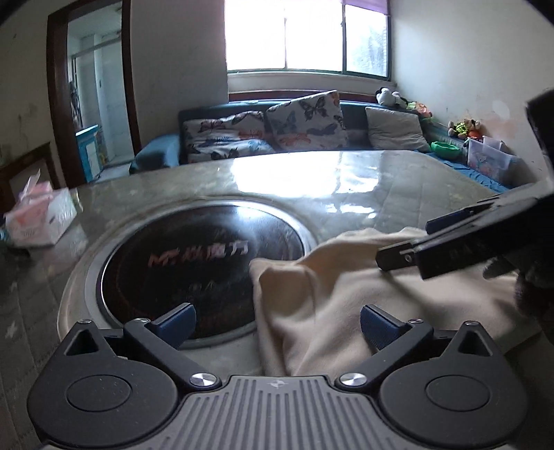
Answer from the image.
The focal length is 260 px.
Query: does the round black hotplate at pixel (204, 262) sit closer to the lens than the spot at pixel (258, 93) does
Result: yes
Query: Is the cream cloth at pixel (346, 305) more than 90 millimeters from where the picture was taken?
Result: yes
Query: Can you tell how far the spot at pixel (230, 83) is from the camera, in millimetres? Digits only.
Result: 2235
